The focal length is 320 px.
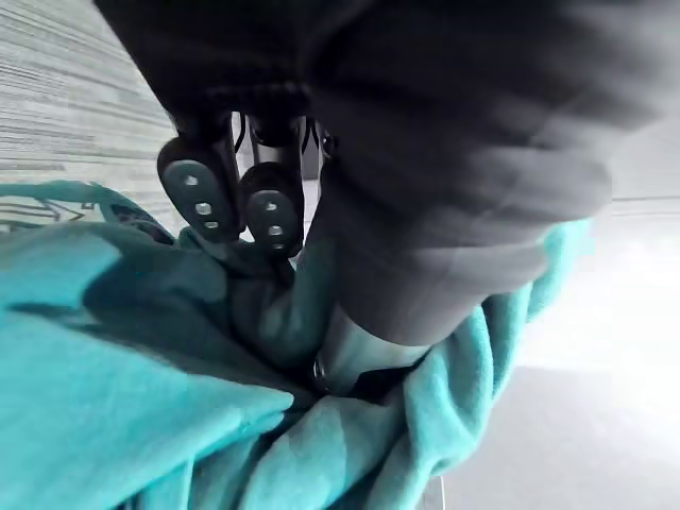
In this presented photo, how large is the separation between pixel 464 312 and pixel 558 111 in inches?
1.83

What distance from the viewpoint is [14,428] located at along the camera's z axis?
2.66 inches

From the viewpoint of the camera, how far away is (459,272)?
6.8 centimetres

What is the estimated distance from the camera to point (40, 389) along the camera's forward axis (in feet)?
0.242

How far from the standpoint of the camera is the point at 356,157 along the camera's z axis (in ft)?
0.210

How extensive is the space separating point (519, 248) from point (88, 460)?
4.03 inches

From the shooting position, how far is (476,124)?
0.165ft

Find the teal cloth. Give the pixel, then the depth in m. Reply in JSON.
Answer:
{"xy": [128, 425], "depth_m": 0.071}

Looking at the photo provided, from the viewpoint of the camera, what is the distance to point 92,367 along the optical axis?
0.079 meters

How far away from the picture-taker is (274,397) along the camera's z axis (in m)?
0.077

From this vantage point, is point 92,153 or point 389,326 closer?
point 389,326

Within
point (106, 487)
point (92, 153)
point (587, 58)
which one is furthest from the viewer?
point (92, 153)

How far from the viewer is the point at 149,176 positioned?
34.46 inches

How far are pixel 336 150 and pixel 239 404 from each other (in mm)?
60

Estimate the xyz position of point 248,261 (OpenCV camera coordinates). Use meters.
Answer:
(-0.036, -0.001, 0.115)

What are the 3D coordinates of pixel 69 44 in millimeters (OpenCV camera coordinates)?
(-617, -491, 697)

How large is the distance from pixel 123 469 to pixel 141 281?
2.15 inches

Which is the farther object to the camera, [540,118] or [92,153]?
[92,153]
